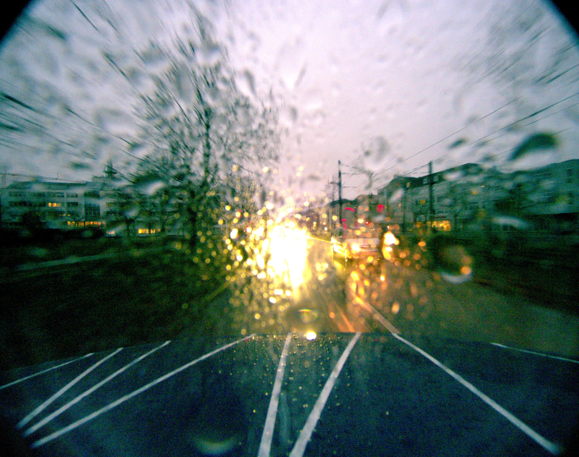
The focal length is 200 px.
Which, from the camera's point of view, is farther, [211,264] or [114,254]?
[114,254]

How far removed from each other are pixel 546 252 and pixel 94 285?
19.2 m

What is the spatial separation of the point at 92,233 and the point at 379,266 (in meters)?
49.2

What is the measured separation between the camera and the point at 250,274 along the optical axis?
782cm

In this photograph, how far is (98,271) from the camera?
8.27 m

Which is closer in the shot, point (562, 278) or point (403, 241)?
point (562, 278)

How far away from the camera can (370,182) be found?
14481 mm

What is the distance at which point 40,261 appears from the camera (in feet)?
36.6

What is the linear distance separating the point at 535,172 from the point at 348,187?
3844cm

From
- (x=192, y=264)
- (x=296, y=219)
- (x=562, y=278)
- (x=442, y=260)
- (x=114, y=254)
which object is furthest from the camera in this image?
(x=296, y=219)

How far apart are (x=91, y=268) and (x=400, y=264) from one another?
13.5 meters

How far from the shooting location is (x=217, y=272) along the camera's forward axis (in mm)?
7804

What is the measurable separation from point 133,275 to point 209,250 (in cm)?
944

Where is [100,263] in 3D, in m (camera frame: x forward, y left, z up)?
(10.21, 9.53, -1.65)

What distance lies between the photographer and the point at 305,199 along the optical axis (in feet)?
145

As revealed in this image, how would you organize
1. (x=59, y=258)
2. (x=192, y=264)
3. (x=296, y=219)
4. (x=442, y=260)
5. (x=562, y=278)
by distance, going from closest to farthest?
1. (x=562, y=278)
2. (x=442, y=260)
3. (x=192, y=264)
4. (x=59, y=258)
5. (x=296, y=219)

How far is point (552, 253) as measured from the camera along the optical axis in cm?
1005

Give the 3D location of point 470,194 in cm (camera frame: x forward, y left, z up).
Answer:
(4425, -3916, 789)

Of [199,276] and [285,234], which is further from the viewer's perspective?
[285,234]

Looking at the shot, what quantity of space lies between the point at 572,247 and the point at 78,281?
23025 millimetres

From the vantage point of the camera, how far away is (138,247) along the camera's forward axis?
21.0m

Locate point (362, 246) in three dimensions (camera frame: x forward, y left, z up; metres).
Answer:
(9.47, -3.36, -0.73)

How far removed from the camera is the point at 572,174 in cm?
3076
